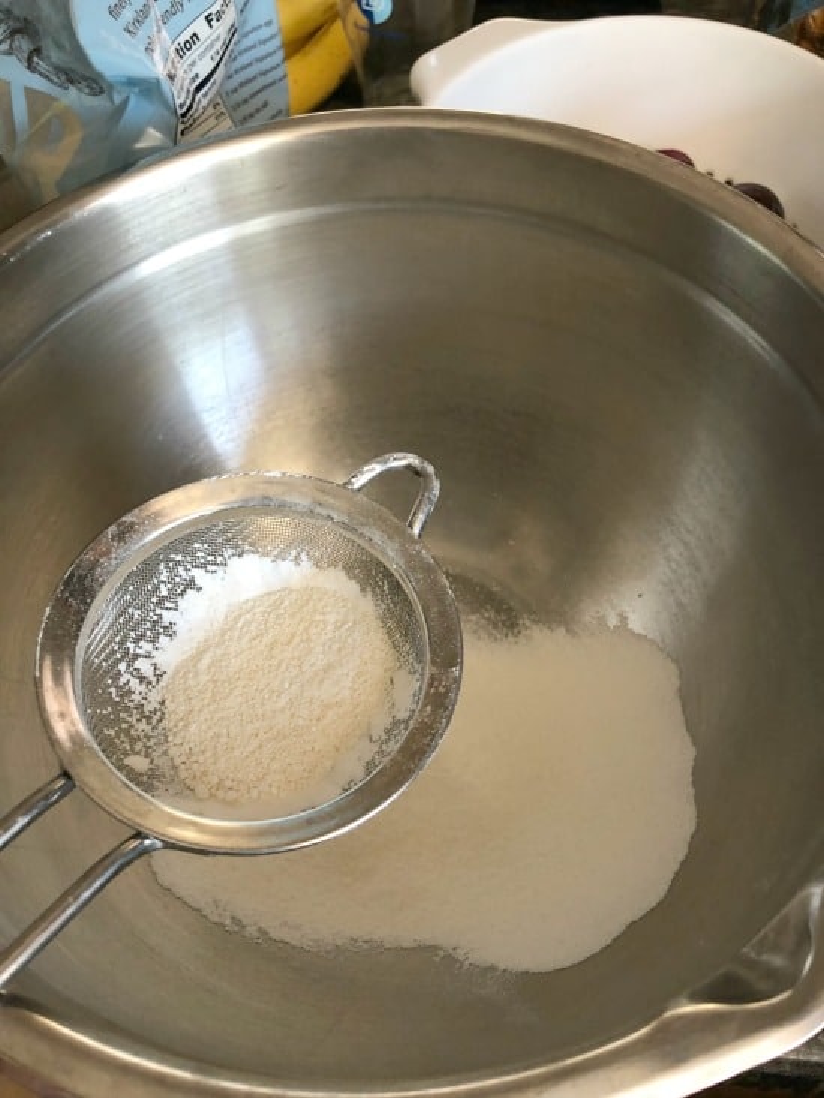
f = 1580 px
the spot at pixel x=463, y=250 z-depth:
104.0 cm.
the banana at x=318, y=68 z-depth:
114.3 cm.
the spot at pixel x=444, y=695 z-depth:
88.9 cm.
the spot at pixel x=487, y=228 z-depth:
102.9 cm.
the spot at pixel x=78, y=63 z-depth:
94.1 cm.
